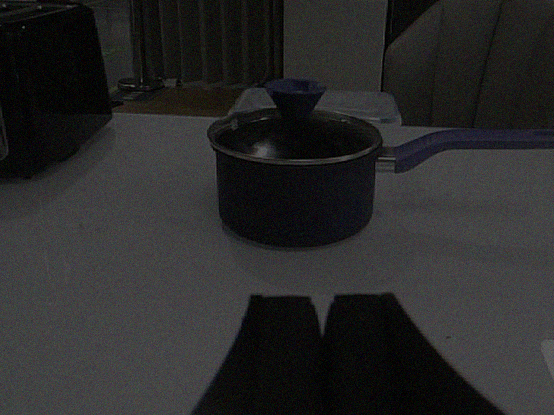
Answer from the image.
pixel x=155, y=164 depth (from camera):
75 centimetres
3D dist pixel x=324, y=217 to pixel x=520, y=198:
27 centimetres
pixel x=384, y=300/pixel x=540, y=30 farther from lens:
pixel x=540, y=30
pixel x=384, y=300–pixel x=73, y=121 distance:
71 centimetres
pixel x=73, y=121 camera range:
75 centimetres
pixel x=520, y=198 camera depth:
66 centimetres
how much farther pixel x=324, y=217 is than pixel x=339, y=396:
45 centimetres
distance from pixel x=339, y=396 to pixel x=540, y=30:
152 centimetres
